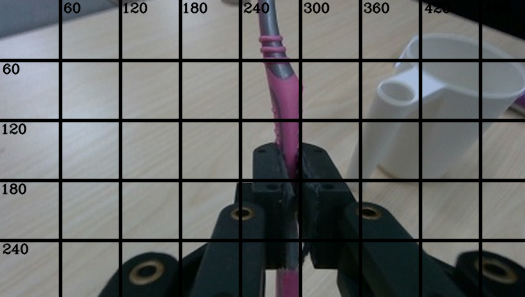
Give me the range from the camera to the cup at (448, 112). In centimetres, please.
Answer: 18.0
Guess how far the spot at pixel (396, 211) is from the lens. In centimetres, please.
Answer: 22.5
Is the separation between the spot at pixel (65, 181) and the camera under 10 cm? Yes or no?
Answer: no
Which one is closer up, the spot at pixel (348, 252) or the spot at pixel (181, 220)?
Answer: spot at pixel (348, 252)
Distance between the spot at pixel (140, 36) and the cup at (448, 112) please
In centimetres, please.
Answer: 36.2
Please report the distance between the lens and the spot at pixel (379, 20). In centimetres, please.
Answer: 44.7
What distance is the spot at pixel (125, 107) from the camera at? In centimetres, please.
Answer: 28.4
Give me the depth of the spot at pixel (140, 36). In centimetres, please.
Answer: 37.6
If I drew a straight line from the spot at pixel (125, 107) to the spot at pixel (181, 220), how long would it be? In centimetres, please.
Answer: 14.1
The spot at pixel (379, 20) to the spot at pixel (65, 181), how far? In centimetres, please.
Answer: 46.4
